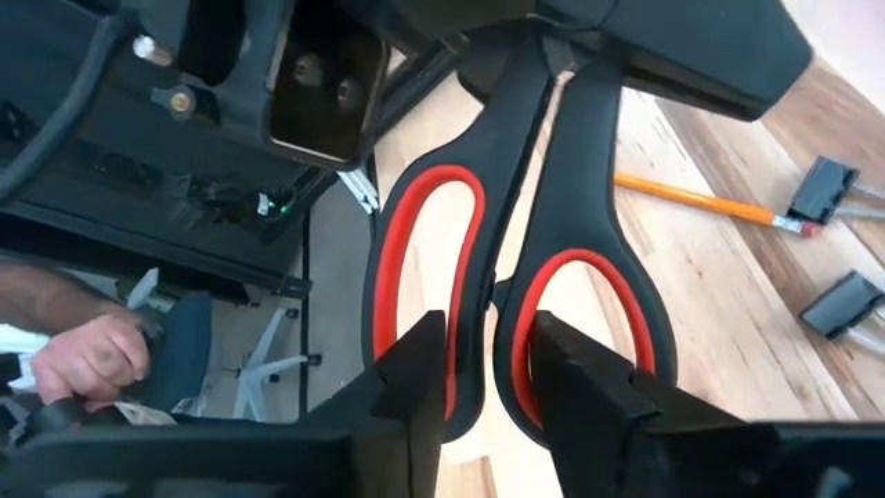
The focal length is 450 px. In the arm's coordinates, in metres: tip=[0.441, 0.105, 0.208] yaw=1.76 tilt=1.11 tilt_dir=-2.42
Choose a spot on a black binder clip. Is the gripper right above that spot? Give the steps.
Black binder clip: pixel (849, 302)
Going straight down, the gripper lands at: (751, 421)
Offset right in the picture ≈ 0.059 m
Offset up in the picture ≈ 0.049 m
Picture right, in the arm's axes = (cos(yaw), sin(yaw)) = (cos(1.76), sin(1.76)) = (-0.188, 0.982)
Picture up, in the arm's axes = (-sin(yaw), cos(yaw)) = (-0.982, -0.188)
Move = offset right · picture right + offset up · picture up = 0.059 · (-0.188, 0.982) + 0.049 · (-0.982, -0.188) = (-0.059, 0.049) m
Goal = tip + move = (0.441, 0.105) + (-0.059, 0.049) = (0.382, 0.154) m
Length of the move = √((-0.059)² + 0.049²) = 0.077 m
Lined up (within 0.02 m)? 0.077 ≥ 0.02, so no
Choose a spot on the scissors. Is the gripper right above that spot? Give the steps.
Scissors: pixel (573, 234)
Going straight down, the gripper lands at: (751, 421)
Offset right in the picture ≈ 0.028 m (as if seen from straight overhead; perspective puts the point's pixel left of the landing spot)
Offset up in the picture ≈ 0.012 m
Picture right, in the arm's axes = (cos(yaw), sin(yaw)) = (cos(1.76), sin(1.76)) = (-0.188, 0.982)
Picture up, in the arm's axes = (-sin(yaw), cos(yaw)) = (-0.982, -0.188)
Move = offset right · picture right + offset up · picture up = 0.028 · (-0.188, 0.982) + 0.012 · (-0.982, -0.188) = (-0.017, 0.025) m
Goal = tip + move = (0.441, 0.105) + (-0.017, 0.025) = (0.424, 0.130) m
Length of the move = √((-0.017)² + 0.025²) = 0.030 m
Lined up (within 0.02 m)? 0.030 ≥ 0.02, so no
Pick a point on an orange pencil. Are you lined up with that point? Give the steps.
Orange pencil: pixel (754, 213)
Going straight down, the gripper lands at: (751, 421)
Offset right in the picture ≈ 0.036 m
Offset up in the picture ≈ 0.112 m
Picture right, in the arm's axes = (cos(yaw), sin(yaw)) = (cos(1.76), sin(1.76)) = (-0.188, 0.982)
Picture up, in the arm's axes = (-sin(yaw), cos(yaw)) = (-0.982, -0.188)
Move = offset right · picture right + offset up · picture up = 0.036 · (-0.188, 0.982) + 0.112 · (-0.982, -0.188) = (-0.117, 0.014) m
Goal = tip + move = (0.441, 0.105) + (-0.117, 0.014) = (0.324, 0.119) m
Length of the move = √((-0.117)² + 0.014²) = 0.118 m
Lined up (within 0.02 m)? 0.118 ≥ 0.02, so no
